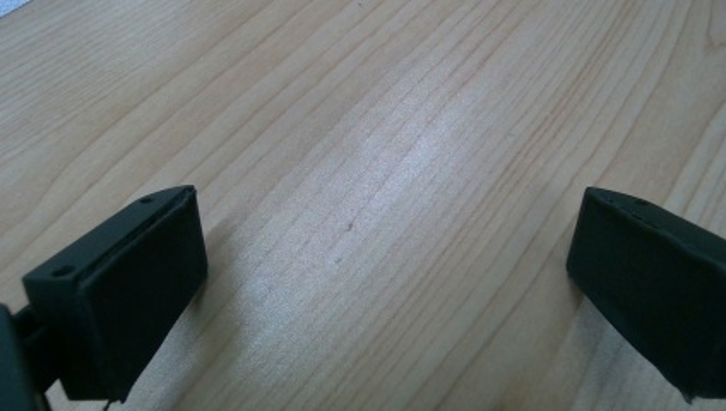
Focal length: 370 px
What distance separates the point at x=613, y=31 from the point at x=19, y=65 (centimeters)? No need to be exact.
About 20 cm apart.
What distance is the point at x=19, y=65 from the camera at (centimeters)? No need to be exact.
Somewhere near 12 cm.
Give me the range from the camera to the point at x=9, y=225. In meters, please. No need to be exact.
I'd say 0.10 m.
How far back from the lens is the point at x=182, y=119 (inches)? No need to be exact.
It's 4 in away.
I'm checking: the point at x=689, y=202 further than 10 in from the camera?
No
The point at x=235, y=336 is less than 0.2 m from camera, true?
Yes
